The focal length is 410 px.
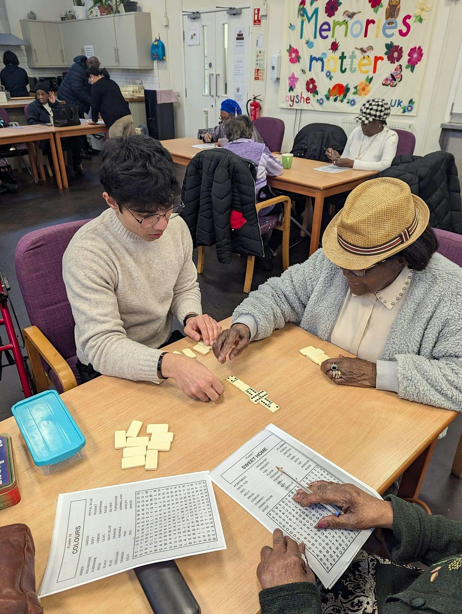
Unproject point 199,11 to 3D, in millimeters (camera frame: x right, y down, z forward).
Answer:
(-513, -4859, 6735)

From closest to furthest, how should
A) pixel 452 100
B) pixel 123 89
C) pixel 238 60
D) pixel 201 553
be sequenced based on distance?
pixel 201 553 → pixel 452 100 → pixel 238 60 → pixel 123 89

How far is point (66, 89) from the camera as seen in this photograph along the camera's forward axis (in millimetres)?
7139

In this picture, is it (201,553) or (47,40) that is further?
(47,40)

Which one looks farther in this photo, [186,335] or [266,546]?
[186,335]

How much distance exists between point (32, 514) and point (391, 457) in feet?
2.73

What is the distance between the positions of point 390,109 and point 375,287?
3.56 meters

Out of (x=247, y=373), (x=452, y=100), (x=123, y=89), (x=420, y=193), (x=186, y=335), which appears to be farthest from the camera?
(x=123, y=89)

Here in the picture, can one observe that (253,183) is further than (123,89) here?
No

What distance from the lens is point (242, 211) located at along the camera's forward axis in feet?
10.4

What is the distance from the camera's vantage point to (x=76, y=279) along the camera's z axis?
50.6 inches

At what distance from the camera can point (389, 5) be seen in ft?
14.9

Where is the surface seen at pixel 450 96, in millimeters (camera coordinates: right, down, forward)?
(2326, -2222, 4337)

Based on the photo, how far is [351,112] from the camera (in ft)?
17.4

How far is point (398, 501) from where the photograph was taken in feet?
3.03

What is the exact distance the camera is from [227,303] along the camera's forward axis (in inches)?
131

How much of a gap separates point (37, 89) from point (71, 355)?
19.5ft

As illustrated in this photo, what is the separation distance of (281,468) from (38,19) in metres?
11.9

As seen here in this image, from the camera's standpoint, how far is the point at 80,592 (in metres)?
0.75

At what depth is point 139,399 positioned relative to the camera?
1192 millimetres

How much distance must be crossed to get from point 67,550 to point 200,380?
52 cm

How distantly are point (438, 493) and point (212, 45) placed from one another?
7269mm

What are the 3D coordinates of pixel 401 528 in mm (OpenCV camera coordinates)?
(372, 484, 896)
